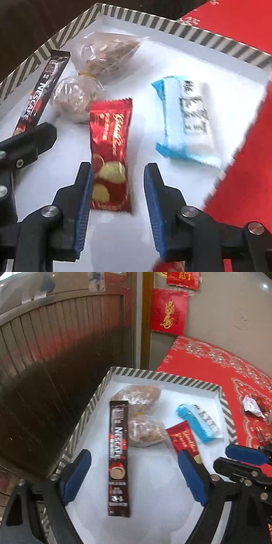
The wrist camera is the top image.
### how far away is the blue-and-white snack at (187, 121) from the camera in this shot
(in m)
0.160 m.

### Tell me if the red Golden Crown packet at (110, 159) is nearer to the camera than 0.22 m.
Yep.

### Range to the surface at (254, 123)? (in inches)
6.8 in.

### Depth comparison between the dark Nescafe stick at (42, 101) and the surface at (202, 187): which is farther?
The dark Nescafe stick at (42, 101).

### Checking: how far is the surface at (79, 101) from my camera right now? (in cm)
17.9 cm.

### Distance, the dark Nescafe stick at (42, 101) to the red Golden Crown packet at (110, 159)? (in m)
0.087 m.

